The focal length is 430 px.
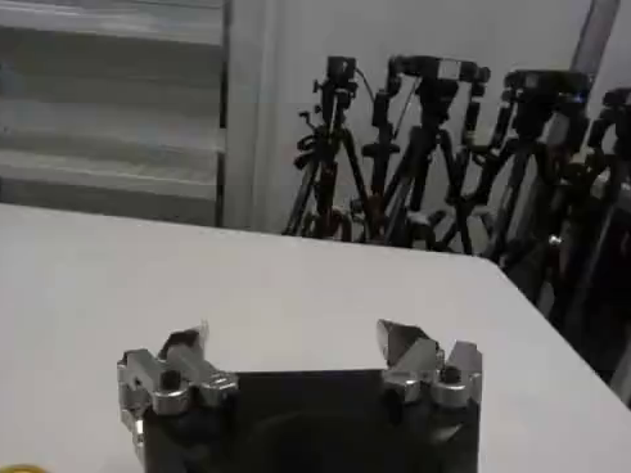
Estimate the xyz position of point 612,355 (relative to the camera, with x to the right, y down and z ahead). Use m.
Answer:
(0.889, 0.357, 1.323)

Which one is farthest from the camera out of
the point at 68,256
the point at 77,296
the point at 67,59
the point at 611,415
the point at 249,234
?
the point at 67,59

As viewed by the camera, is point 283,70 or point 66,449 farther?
point 283,70

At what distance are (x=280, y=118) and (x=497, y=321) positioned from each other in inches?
47.11

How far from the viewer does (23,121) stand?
1364 mm

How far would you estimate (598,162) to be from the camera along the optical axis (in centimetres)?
122.6

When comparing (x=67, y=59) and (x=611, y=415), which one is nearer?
(x=611, y=415)

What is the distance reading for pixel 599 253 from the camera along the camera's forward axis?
1.16 metres

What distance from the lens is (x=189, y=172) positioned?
1.14 meters

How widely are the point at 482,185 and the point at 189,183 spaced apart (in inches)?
34.07

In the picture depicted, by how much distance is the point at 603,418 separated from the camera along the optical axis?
0.35 meters

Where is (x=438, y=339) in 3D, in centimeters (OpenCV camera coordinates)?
(12.0, 10.1, 42.3)

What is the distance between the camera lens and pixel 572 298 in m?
1.19

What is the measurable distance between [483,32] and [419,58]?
0.53 metres

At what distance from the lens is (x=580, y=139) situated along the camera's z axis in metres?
1.04

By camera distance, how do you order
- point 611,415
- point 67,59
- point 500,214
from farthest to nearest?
point 67,59, point 500,214, point 611,415

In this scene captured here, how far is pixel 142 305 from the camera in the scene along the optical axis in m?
0.41

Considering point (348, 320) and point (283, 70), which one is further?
point (283, 70)

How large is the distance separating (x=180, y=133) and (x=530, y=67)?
1.20 m

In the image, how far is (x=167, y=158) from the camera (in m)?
1.26

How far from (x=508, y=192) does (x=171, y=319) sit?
39.78 inches

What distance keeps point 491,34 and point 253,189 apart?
961mm

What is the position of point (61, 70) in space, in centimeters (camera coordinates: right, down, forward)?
(-81.7, -53.3, 131.2)
